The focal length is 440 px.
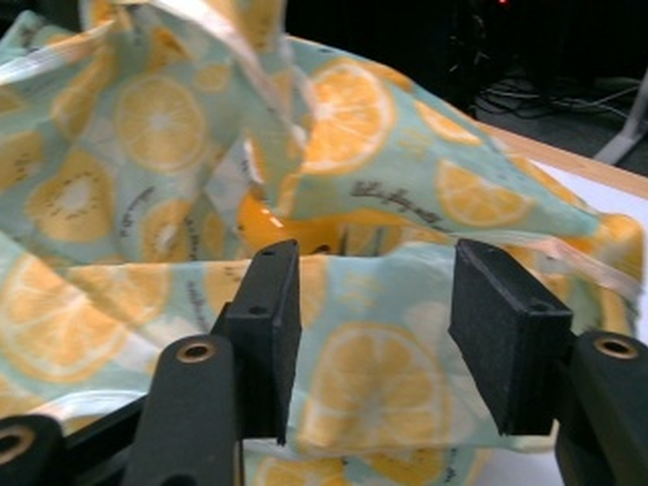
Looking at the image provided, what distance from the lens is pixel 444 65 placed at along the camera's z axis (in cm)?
167.7

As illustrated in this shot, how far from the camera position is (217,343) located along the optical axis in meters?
0.06

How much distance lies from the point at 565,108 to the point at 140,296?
2.04 meters

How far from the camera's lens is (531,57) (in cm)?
170.3

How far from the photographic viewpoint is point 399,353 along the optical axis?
0.12 meters

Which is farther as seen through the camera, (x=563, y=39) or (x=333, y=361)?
(x=563, y=39)

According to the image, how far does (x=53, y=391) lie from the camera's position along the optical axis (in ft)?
0.36

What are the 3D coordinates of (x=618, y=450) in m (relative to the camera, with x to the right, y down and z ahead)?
(0.034, 0.024, 0.049)

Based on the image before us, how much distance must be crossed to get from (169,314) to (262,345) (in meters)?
0.07

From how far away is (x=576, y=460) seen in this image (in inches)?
2.40

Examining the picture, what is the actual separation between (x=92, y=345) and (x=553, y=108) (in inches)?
80.39

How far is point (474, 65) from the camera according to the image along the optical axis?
184.8 cm

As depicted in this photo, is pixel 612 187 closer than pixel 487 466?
No

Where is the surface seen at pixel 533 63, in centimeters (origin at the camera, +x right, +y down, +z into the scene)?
(82.8, -70.8, 170.0)

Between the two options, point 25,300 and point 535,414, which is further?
point 25,300

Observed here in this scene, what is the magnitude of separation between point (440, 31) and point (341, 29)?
0.37m

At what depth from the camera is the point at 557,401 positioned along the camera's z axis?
0.220 ft
